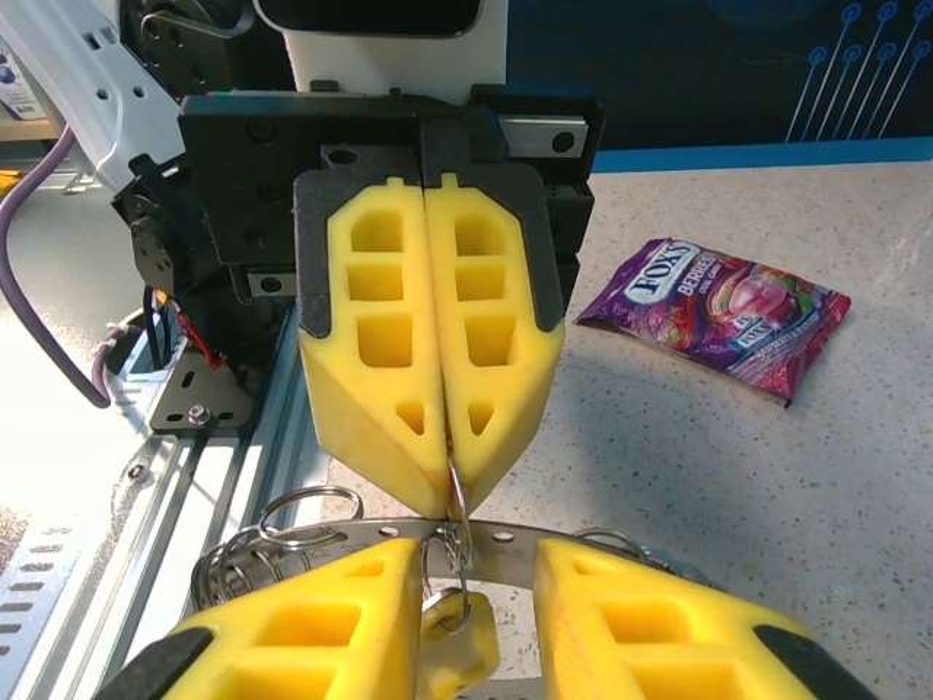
Question: Would the yellow-headed key at (452, 654) need a longer hook than the purple sweet packet at (715, 314) to pull it in to the camera?
Answer: no

Question: To carry something from the purple sweet packet at (715, 314) over to the yellow-headed key at (452, 654), which direction in the camera image does the arm travel, right or left?
Answer: left

Question: If you kept only the pixel columns with index below width / 2, would the purple sweet packet at (715, 314) still be visible?
Answer: no

